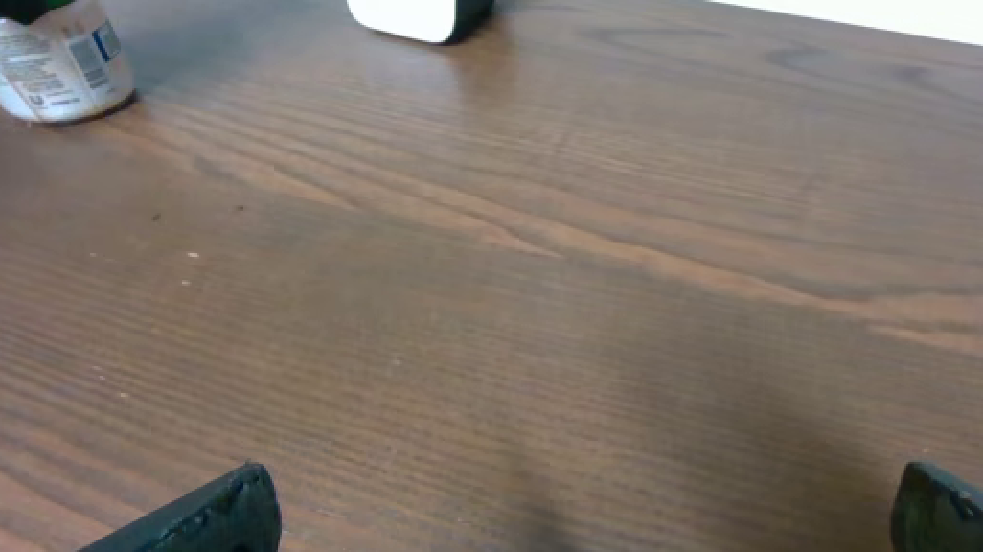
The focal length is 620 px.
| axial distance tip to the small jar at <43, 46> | 27 cm |
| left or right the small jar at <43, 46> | left |
